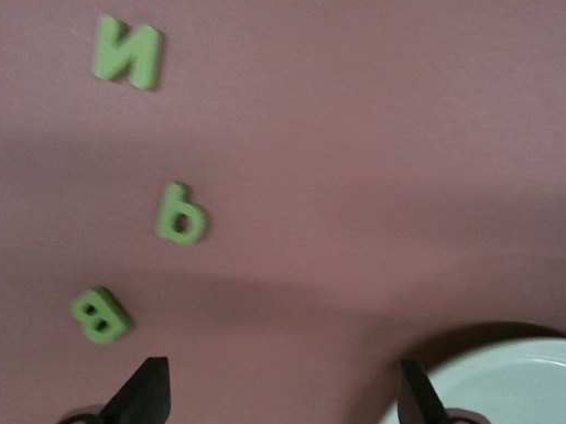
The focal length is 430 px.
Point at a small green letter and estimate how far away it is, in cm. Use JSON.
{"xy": [121, 52], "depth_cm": 22.0}
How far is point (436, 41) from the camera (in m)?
0.217
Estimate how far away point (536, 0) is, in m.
0.210
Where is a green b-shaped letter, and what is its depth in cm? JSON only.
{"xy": [97, 308], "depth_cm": 25.2}
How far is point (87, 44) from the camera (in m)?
0.227
